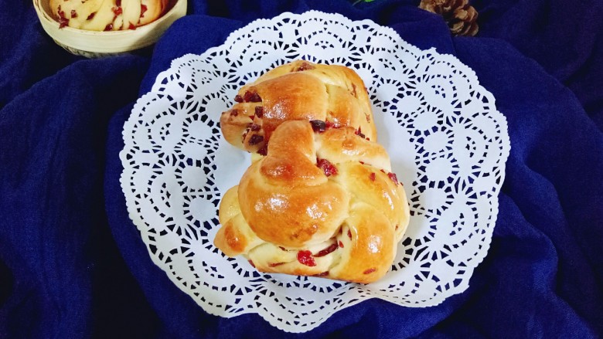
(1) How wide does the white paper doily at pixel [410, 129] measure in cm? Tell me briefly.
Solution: Probably around 22.7 centimeters.
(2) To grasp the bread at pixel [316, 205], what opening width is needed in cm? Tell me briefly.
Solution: About 9.7 centimeters.
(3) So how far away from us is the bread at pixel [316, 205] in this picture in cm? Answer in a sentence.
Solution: The depth is 38.2 centimeters.
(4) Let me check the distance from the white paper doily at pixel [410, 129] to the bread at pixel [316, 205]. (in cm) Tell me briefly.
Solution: roughly 11.9 centimeters
